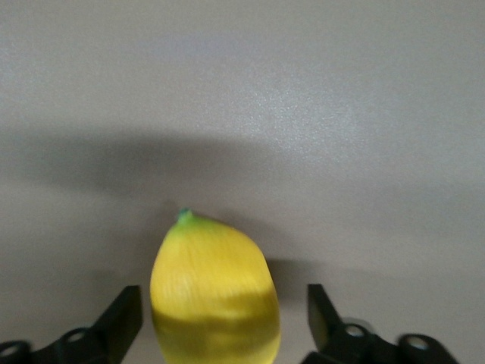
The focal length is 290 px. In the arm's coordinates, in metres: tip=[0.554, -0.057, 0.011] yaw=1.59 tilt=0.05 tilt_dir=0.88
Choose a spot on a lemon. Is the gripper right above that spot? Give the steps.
Lemon: at (214, 296)
Going straight down, the gripper lands at: (225, 290)
Error right in the image ≈ -0.004 m
Error up in the image ≈ 0.019 m (as if seen from straight overhead; perspective puts the point's pixel below the landing spot)
Image right, in the arm's axes = (cos(yaw), sin(yaw)) = (cos(1.59), sin(1.59)) = (-0.019, 1.000)
Image up, in the arm's axes = (-sin(yaw), cos(yaw)) = (-1.000, -0.019)
Move = error right × image right + error up × image up = -0.004 × (-0.019, 1.000) + 0.019 × (-1.000, -0.019) = (-0.019, -0.004) m
New position = tip + move = (0.554, -0.057) + (-0.019, -0.004) = (0.535, -0.061) m
Distance to move = √((-0.019)² + (-0.004)²) = 0.019 m
Lined up (within 0.02 m)? 0.019 < 0.02, so yes
